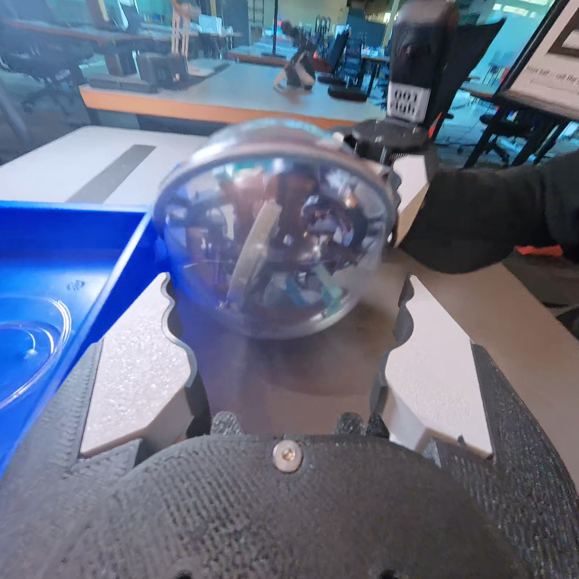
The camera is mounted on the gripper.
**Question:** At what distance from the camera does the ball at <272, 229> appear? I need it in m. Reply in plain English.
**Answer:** The estimated depth of the ball at <272, 229> from the camera is 0.116 m.

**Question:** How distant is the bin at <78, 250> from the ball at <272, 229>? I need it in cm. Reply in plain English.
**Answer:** The ball at <272, 229> and the bin at <78, 250> sit about 27.4 cm from each other.

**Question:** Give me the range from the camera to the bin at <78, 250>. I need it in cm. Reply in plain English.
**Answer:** Seen from the camera, the bin at <78, 250> lies at a depth of 27.0 cm.

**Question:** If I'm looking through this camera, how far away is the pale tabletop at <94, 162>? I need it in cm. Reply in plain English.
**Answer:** The estimated depth of the pale tabletop at <94, 162> from the camera is 43.4 cm.

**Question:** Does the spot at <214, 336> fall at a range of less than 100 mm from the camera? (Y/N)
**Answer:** N

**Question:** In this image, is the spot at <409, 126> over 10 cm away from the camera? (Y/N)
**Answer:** Y

